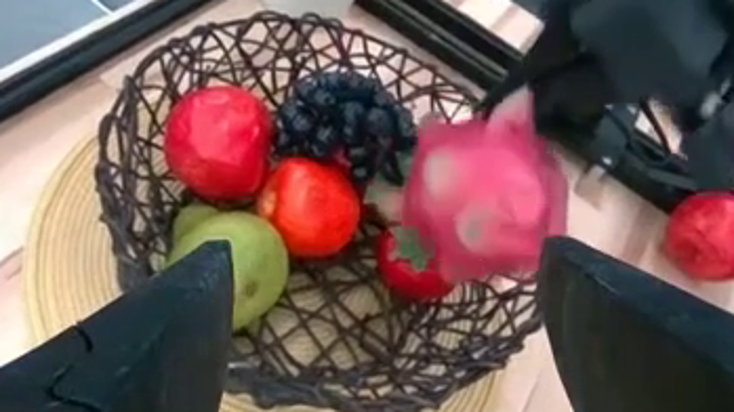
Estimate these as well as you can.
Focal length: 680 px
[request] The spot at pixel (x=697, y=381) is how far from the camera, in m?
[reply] 0.070 m
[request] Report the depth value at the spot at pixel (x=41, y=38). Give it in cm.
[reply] 172.5 cm
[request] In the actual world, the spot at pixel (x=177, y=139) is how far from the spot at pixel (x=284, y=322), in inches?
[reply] 5.9 in
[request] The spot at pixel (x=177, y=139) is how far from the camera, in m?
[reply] 0.453 m
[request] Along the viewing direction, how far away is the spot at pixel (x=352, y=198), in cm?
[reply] 49.0 cm
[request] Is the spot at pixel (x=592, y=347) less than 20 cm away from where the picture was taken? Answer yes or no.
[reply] yes
